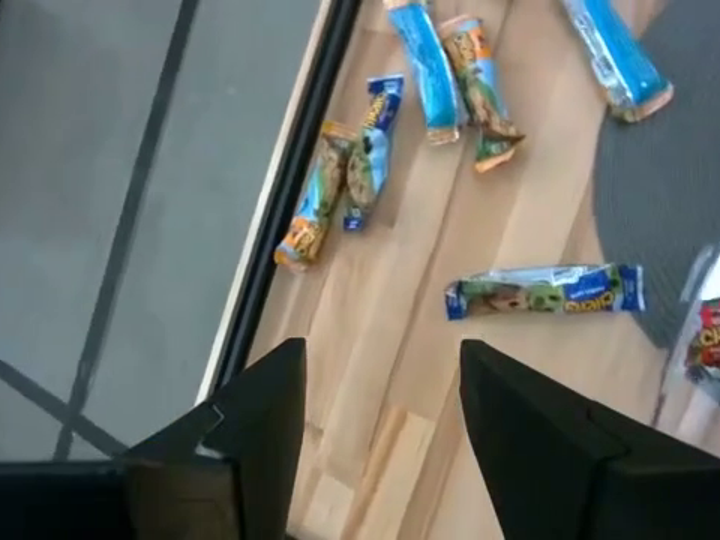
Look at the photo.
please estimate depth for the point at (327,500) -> Around 419 mm
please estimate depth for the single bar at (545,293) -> Around 347 mm
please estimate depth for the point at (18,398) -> Around 1836 mm
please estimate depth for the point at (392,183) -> Around 416 mm
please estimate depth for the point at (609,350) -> Around 349 mm
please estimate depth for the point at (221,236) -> Around 1510 mm
